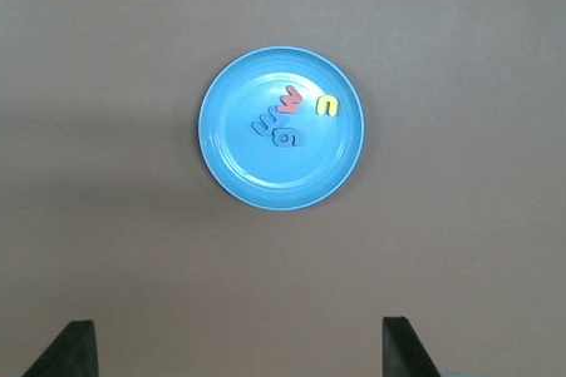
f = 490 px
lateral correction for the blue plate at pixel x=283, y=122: 0.028 metres right
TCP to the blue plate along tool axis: 0.442 metres
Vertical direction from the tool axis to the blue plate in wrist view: up
